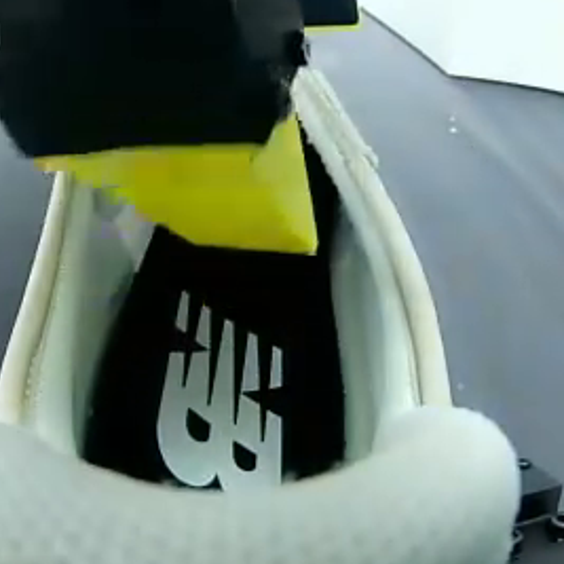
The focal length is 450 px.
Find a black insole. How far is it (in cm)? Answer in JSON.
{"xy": [191, 415], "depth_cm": 10.1}
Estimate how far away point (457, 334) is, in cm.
16.2
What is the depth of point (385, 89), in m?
0.322
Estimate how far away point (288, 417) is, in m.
0.102
